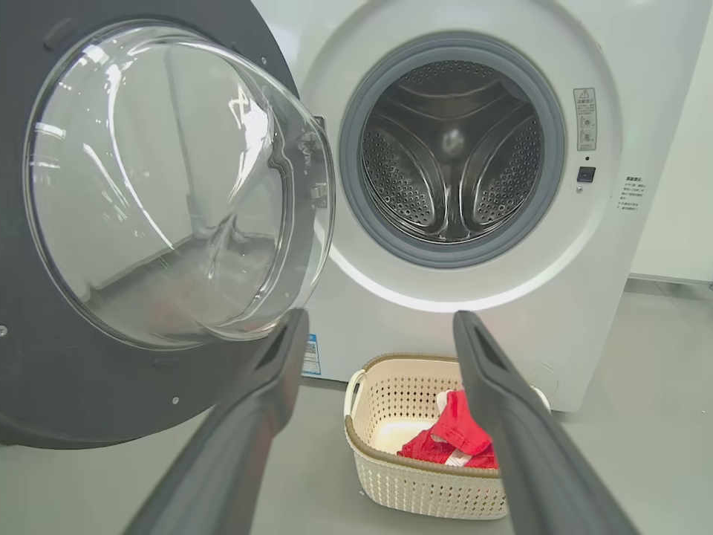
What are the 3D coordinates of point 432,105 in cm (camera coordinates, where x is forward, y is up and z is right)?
(63.4, 28.2, 13.3)

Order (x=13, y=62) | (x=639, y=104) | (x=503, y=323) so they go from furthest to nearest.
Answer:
(x=503, y=323), (x=639, y=104), (x=13, y=62)

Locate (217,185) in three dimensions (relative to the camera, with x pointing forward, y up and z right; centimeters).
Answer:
(36.5, 7.9, -13.3)

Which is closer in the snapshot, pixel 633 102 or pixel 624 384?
pixel 633 102

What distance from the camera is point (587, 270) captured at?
0.539 meters

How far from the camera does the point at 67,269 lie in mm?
273

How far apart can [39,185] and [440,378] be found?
0.609 meters

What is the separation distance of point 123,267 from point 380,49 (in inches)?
17.14

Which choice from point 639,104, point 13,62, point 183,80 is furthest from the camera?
point 639,104

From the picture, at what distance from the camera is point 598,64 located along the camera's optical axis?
458 millimetres

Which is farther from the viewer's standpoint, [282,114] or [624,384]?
[624,384]

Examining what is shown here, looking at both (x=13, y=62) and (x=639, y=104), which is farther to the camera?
(x=639, y=104)

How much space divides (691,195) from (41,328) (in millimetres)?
1481

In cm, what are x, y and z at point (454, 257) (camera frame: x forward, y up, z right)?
(62.8, 1.8, 17.2)

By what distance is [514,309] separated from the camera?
0.616m

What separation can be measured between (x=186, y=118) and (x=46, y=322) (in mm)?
196

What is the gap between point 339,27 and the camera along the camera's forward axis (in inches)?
20.39

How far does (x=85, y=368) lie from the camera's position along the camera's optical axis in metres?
0.295

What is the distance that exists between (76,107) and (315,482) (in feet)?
1.764

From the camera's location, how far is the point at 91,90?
269 millimetres

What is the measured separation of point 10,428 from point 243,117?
320mm

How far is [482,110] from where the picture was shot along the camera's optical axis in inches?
23.62

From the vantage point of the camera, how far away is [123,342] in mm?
323
